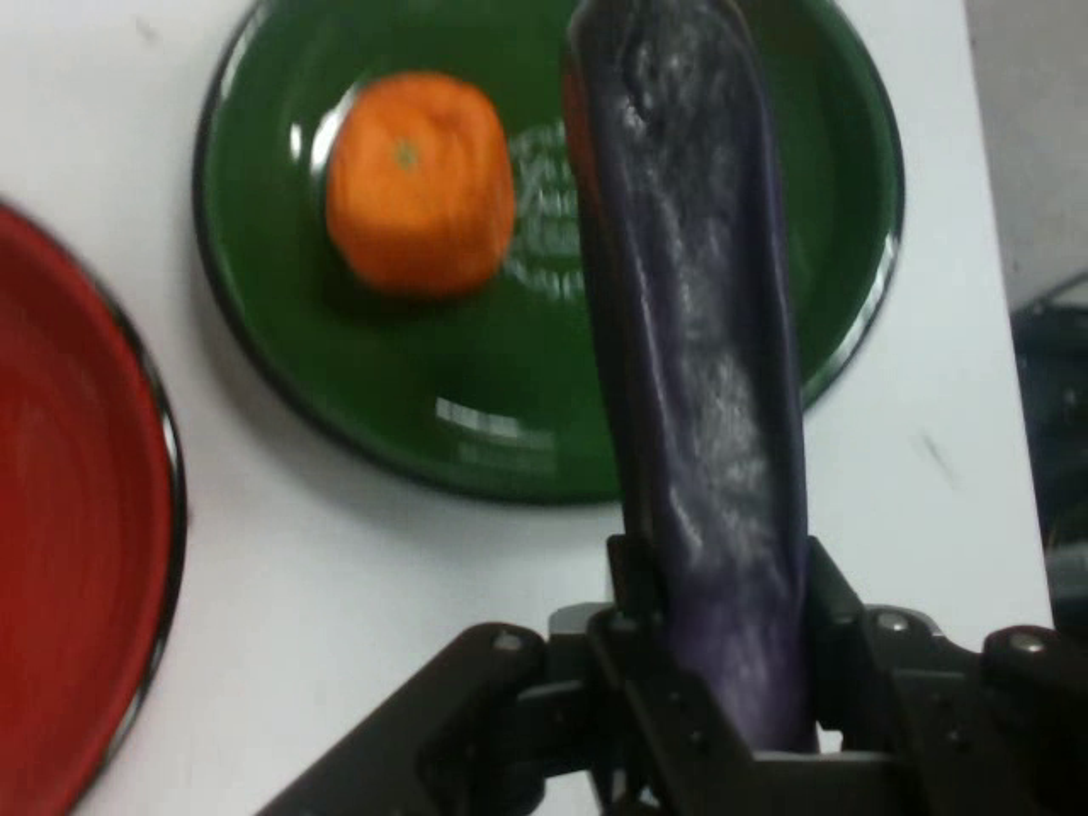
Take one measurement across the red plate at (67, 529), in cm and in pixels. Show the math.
True size ≈ 14.2 cm
Edge pixels: (93, 277), (93, 782)
Size in the image = 782 − 277 = 505 px
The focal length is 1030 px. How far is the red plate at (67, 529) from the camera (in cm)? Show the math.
Distance = focal length × true size ÷ size in the image = 1030 × 14.2 ÷ 505 = 29.0 cm
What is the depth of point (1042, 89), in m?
1.109
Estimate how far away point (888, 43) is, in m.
0.381
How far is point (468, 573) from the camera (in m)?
0.331
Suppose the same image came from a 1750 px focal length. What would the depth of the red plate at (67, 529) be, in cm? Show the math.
Distance = focal length × true size ÷ size in the image = 1750 × 14.2 ÷ 505 = 49.2 cm
